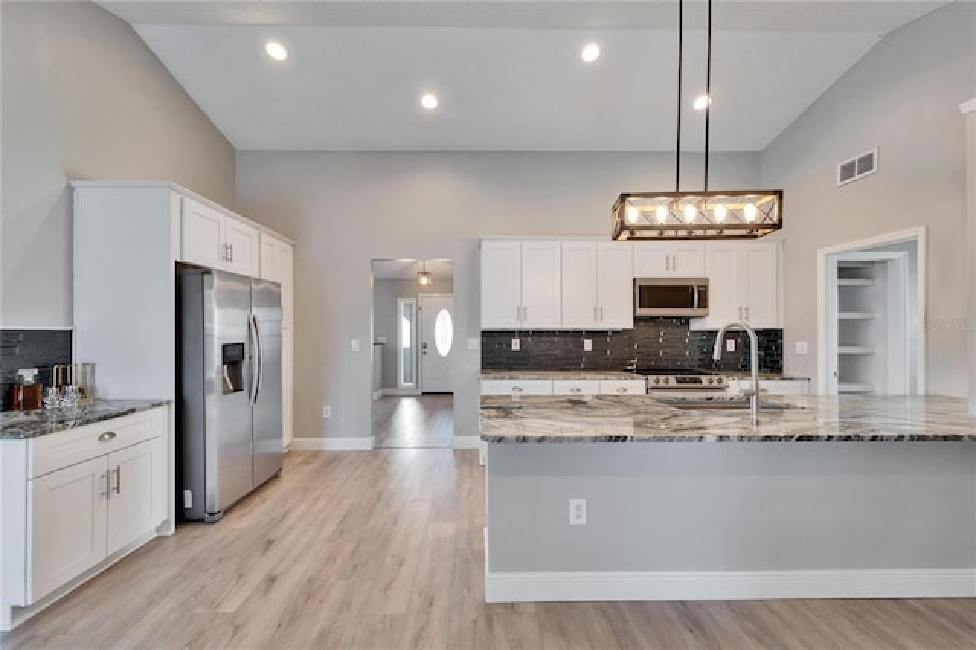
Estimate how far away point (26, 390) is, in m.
2.600
